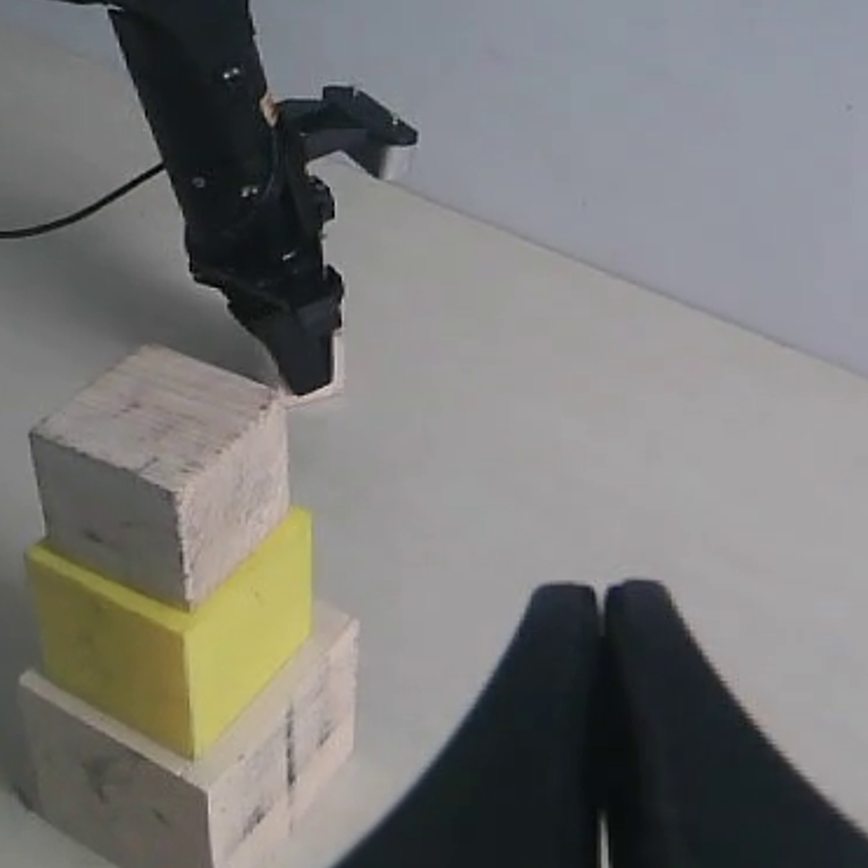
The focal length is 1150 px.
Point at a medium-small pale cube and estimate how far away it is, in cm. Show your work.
Pixel: (160, 469)
Opposite edges: (51, 417), (277, 523)
Size in the image = √((277 - 51)² + (523 - 417)²) = 250 px
True size ≈ 7.3 cm
Depth = focal length · true size / size in the image = 1150 · 7.3 / 250 = 33.6 cm
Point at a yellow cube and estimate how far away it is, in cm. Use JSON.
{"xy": [176, 672], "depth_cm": 34.1}
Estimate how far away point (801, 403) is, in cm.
70.3
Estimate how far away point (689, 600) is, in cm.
55.5
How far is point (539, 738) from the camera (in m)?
0.086
